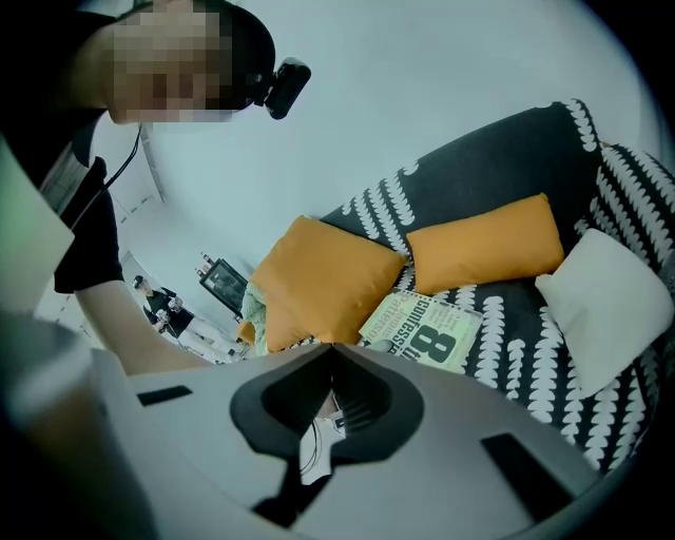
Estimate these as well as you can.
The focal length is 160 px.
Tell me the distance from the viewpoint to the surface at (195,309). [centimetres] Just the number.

208.3

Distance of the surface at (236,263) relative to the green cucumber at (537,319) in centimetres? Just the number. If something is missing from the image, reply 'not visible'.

not visible

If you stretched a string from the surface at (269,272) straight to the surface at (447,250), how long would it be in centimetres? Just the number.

60.2

